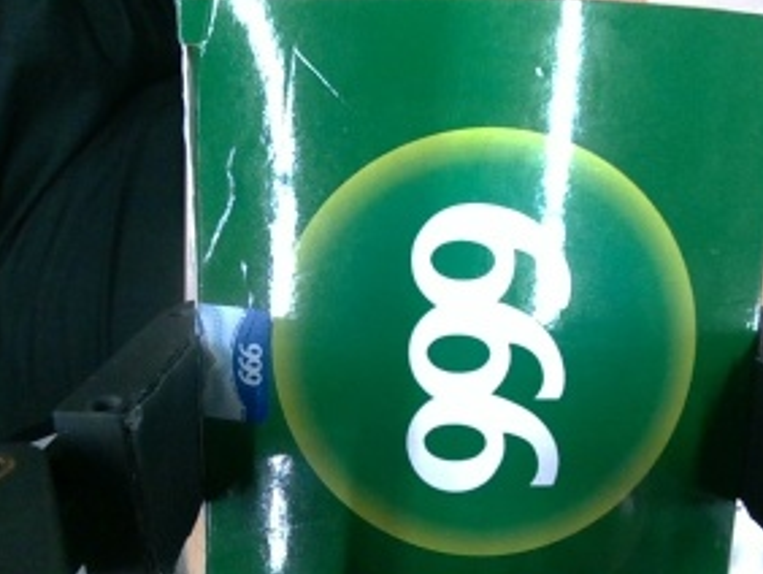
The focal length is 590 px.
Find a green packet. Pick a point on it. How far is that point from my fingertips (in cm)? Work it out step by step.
Where the fingertips would meet: pixel (459, 329), depth ~ 11.2 cm
Green packet: pixel (482, 163), depth ~ 7.0 cm
Ahead = object depth - fingertip depth = 7.0 - 11.2 = -4.2 cm
Right of the fingertips ~ 0.0 cm
Down from the fingertips ~ -2.2 cm
Distance = sqrt(ahead**2 + right**2 + down**2) = sqrt((-4.2)**2 + 0.0**2 + (-2.2)**2) = 4.7 cm
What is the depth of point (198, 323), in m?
0.08
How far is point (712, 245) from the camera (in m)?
0.07
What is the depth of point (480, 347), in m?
0.07
